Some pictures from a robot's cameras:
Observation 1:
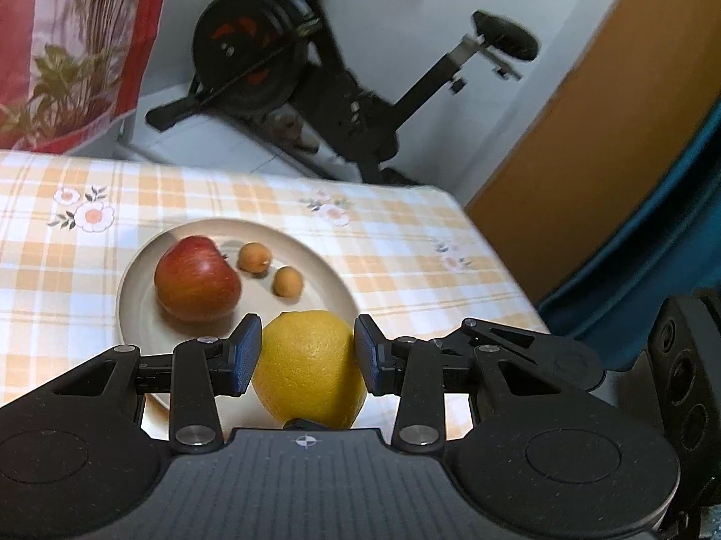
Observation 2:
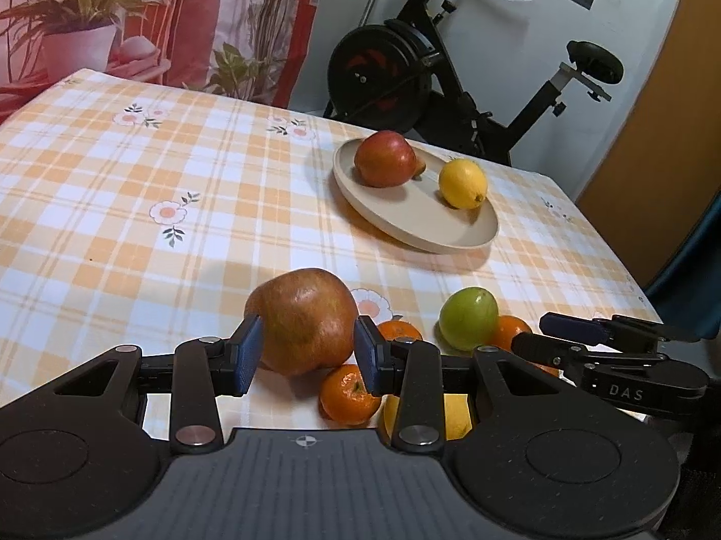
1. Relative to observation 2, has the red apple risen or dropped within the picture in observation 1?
dropped
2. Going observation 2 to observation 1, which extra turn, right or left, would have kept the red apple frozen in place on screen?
left
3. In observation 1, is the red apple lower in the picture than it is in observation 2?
yes
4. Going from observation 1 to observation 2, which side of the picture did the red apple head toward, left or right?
right
